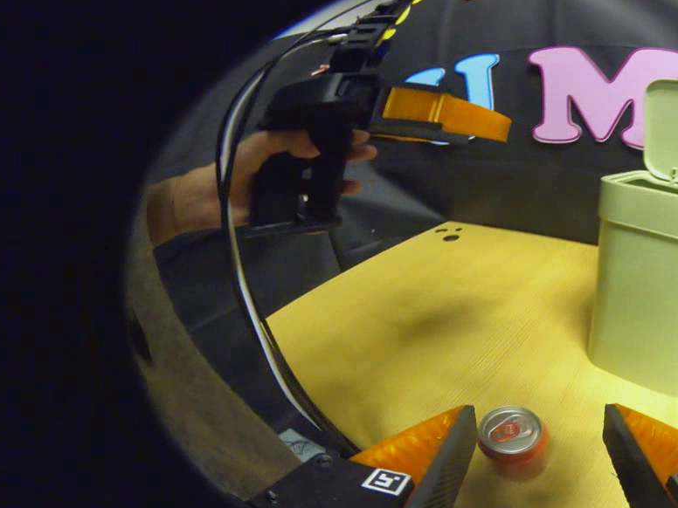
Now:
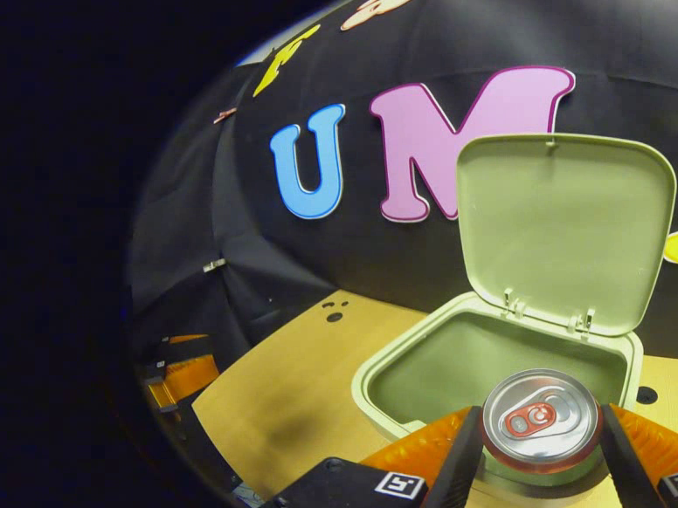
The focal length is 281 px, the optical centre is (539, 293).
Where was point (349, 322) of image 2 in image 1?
[466, 242]
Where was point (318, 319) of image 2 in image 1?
[432, 240]
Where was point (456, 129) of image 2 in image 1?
[609, 80]
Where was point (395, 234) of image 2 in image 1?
[538, 156]
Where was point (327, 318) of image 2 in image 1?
[443, 238]
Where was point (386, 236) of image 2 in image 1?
[527, 159]
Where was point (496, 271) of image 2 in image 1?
[666, 157]
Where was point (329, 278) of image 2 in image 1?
[441, 210]
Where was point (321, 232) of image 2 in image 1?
[453, 158]
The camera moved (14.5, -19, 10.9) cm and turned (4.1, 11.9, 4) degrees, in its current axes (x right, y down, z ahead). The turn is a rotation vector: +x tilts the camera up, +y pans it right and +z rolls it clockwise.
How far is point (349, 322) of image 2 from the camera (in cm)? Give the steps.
Same point in image 1: (466, 242)
Lens distortion: too large to triangulate
Estimated depth: about 62.9 cm
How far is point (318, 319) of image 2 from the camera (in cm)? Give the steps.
Same point in image 1: (432, 240)
Lens distortion: too large to triangulate
Estimated depth: about 62.0 cm
